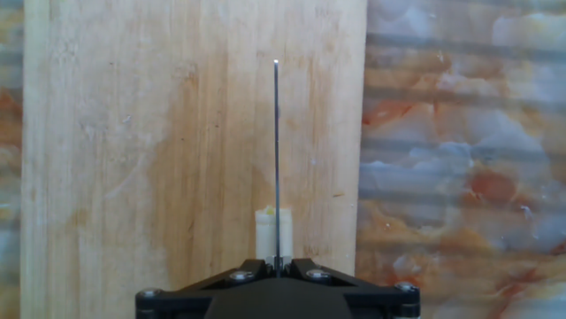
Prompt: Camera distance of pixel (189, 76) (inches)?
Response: 11.2 in

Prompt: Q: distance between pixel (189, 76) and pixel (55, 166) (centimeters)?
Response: 11.3 cm

